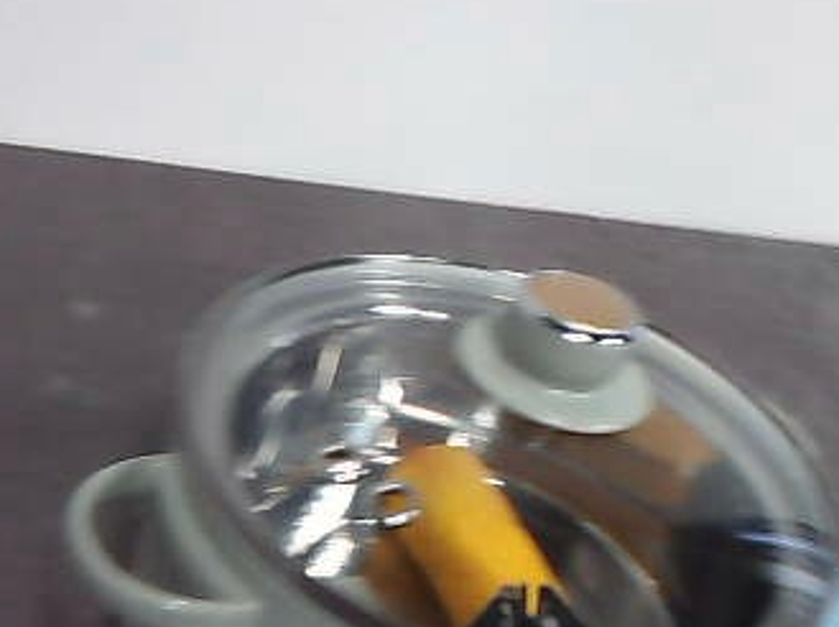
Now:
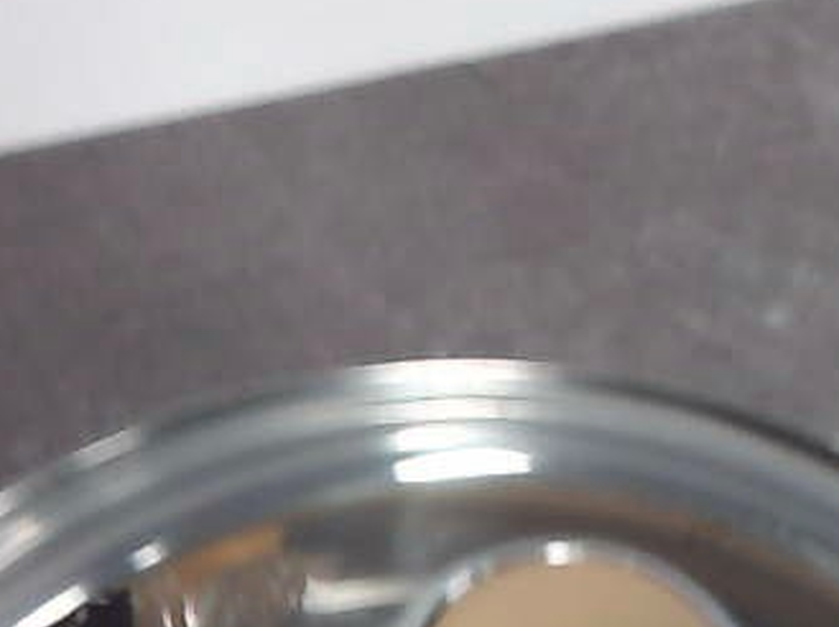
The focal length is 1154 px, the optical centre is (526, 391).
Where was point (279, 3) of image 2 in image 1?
[483, 139]
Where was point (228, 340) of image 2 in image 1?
hidden
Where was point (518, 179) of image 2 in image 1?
hidden
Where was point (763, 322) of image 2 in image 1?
hidden
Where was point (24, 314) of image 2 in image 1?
[280, 262]
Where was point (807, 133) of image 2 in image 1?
[809, 326]
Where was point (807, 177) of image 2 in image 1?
[798, 349]
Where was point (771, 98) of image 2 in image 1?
[793, 299]
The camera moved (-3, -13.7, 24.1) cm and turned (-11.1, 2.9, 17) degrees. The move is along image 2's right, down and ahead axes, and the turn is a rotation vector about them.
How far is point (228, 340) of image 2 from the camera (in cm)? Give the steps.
Same point in image 1: hidden, so can't triangulate
Depth by eye ≈ 47.3 cm
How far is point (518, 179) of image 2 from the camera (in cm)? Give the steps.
Same point in image 1: hidden, so can't triangulate
Depth by eye ≈ 59.0 cm
